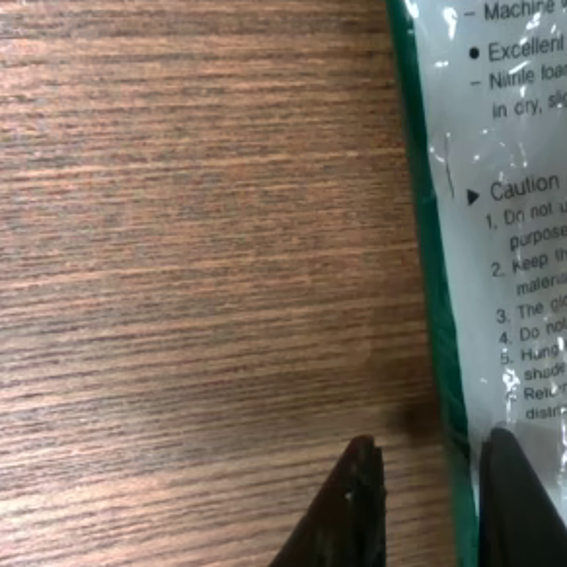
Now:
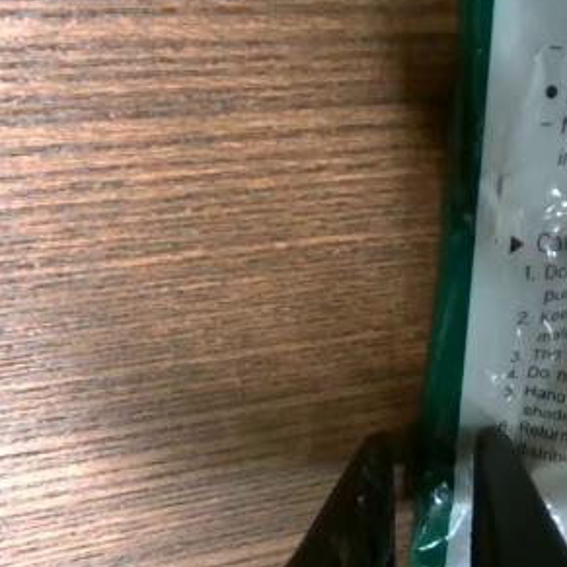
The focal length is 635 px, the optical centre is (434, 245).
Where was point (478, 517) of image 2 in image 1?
on the gripper
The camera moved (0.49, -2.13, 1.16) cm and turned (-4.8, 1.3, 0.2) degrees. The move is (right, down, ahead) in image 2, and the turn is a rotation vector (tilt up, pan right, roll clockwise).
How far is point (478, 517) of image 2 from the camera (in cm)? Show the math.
Match in image 1: it moves with the camera, so can't triangulate
Depth by eye ≈ 6.8 cm
